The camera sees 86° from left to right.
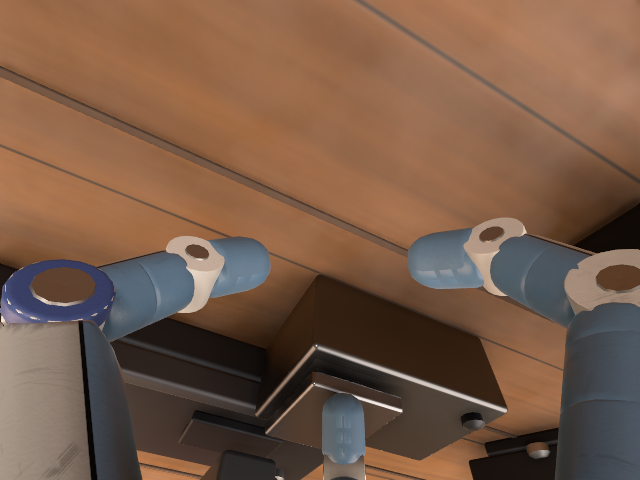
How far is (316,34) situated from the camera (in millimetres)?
124

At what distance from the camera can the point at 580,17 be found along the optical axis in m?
0.118

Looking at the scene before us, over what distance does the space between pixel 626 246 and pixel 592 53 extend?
85 mm

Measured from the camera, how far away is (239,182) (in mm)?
160

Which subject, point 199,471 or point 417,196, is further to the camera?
point 199,471

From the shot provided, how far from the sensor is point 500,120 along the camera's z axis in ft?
0.460

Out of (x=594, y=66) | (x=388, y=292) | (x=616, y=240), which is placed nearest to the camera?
(x=594, y=66)

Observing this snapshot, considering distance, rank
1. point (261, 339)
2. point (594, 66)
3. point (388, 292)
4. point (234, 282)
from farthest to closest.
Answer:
point (261, 339), point (388, 292), point (594, 66), point (234, 282)

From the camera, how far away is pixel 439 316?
214 mm

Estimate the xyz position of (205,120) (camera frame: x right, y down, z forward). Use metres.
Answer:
(-0.048, -0.050, 0.144)

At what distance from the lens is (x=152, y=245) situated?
7.37 inches

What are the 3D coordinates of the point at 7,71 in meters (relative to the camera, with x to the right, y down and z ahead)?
(-0.122, -0.066, 0.134)

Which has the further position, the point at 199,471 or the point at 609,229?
the point at 199,471

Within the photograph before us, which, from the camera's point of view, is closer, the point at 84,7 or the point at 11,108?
the point at 84,7

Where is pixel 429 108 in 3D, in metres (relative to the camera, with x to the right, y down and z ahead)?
(0.044, -0.053, 0.138)

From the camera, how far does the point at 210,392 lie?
0.199 m

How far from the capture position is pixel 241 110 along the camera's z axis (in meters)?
0.141

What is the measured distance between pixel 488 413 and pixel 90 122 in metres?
0.242

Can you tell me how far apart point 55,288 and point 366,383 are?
0.144m

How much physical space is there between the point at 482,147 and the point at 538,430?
0.285 meters

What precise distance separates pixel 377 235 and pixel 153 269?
11.8 cm

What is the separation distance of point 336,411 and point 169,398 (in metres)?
0.150

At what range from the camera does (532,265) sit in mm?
79
